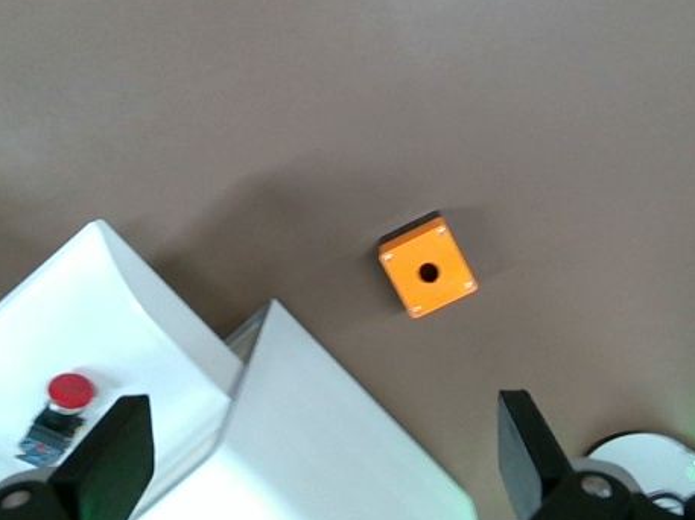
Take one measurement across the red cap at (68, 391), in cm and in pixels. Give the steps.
Physical span ~ 3.9 cm
Opposite edges: (49, 391), (95, 391)
Span in the image = 95 - 49 = 46 px
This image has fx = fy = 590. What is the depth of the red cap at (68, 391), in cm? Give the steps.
Distance = focal length * physical span / span in the image = 590 * 3.9 / 46 = 50.0 cm
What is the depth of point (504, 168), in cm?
62.8
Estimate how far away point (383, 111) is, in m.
0.619
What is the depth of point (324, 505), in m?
0.439
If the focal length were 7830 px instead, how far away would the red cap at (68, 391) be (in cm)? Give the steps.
Distance = focal length * physical span / span in the image = 7830 * 3.9 / 46 = 663.8 cm
